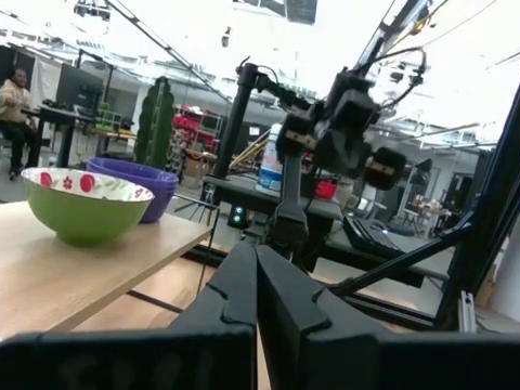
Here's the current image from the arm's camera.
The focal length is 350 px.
Operator: Horizontally speaking, is the top blue bowl at (x=118, y=168) right of the tool tip?
Robot: No.
Operator: Still short of the top blue bowl at (x=118, y=168) after the jaws advance 0.26 meters straight ahead?
Robot: Yes.
